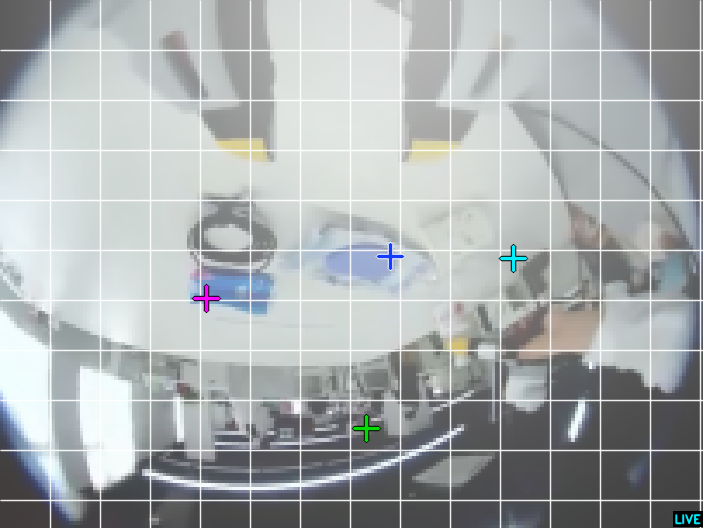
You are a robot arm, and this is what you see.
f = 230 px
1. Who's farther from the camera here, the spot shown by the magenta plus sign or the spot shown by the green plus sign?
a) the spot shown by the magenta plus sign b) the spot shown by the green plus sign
b
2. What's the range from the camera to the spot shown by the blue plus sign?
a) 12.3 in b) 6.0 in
a
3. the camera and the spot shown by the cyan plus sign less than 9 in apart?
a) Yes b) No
b
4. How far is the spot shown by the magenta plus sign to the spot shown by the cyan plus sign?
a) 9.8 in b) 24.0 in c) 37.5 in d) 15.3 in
b
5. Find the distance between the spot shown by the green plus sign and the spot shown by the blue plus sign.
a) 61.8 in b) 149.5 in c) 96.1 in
b
